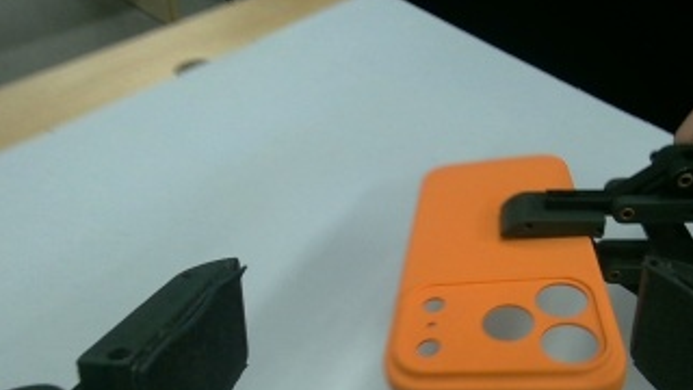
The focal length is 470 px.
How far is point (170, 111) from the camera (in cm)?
37.1
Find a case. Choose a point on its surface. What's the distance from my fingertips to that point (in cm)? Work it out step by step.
Where the fingertips would meet: at (432, 280), depth ≈ 11.2 cm
Case: at (503, 287), depth ≈ 17.1 cm
Ahead = object depth - fingertip depth = 17.1 - 11.2 = 5.9 cm
Right of the fingertips ≈ 3.2 cm
Down from the fingertips ≈ 0.6 cm
Total distance = sqrt(ahead^2 + right^2 + down^2) = sqrt(5.9^2 + 3.2^2 + 0.6^2) = 6.7 cm
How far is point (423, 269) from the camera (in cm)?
18.7
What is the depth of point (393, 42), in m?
0.493
